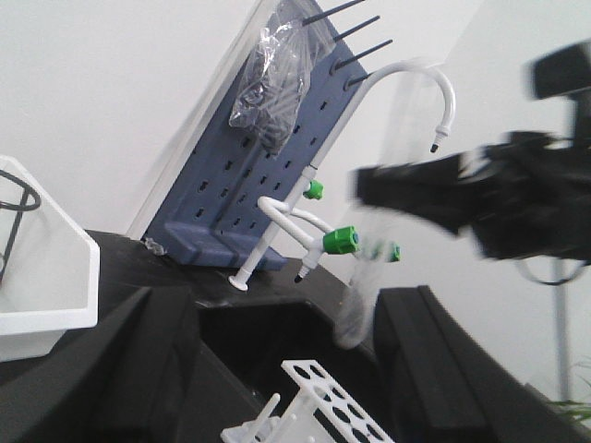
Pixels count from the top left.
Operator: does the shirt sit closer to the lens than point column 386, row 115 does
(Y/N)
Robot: Not in the image.
Operator: I'd like the distance from the camera to point column 128, row 333. Measure in centimeters. Leave out the unit.
Robot: 9
Operator: Check whether the camera can see a white rack. (Y/N)
Robot: Y.
